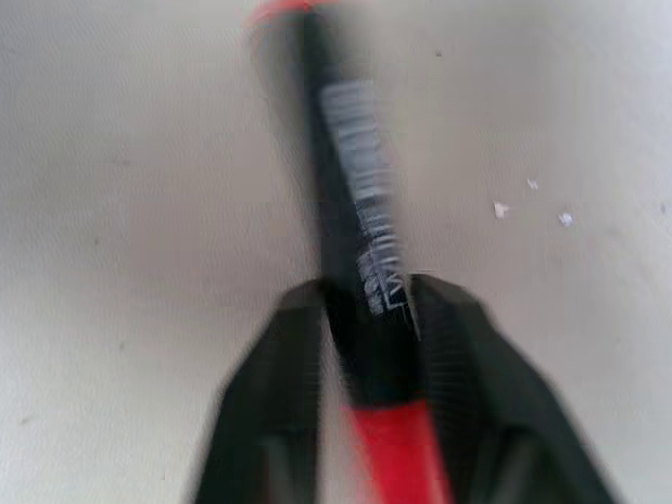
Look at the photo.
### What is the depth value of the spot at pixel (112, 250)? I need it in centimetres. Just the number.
9.8

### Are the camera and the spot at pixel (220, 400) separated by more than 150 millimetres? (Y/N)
N

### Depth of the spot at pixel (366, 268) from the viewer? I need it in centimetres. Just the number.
8.9

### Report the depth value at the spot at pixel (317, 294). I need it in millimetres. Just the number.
85

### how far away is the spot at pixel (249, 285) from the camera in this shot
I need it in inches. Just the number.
3.9

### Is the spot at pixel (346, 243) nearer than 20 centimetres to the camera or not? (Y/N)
Y

